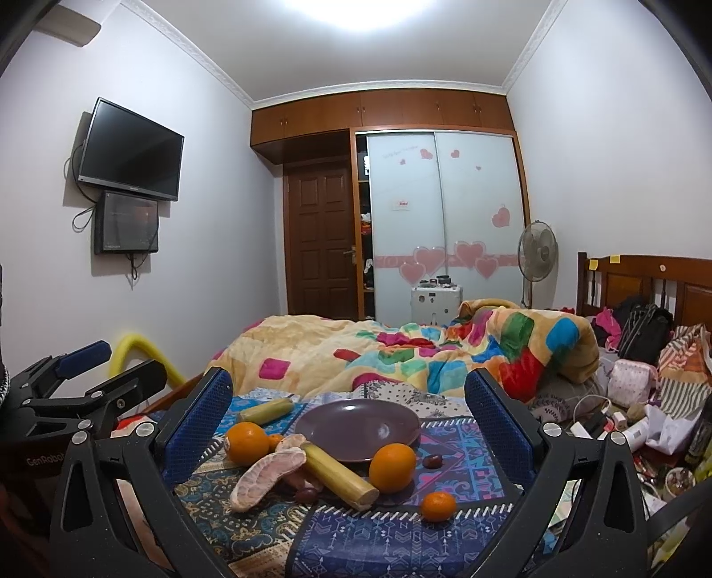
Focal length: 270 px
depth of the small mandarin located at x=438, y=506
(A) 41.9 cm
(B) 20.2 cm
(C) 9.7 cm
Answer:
(B) 20.2 cm
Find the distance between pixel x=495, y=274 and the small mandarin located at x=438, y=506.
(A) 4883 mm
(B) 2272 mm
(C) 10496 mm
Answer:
(B) 2272 mm
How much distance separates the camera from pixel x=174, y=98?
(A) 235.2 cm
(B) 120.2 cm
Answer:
(B) 120.2 cm
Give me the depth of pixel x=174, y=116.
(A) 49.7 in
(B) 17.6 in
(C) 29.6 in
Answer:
(A) 49.7 in
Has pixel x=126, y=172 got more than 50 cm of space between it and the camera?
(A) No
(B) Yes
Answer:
(B) Yes
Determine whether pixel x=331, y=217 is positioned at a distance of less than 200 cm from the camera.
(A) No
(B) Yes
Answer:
(A) No
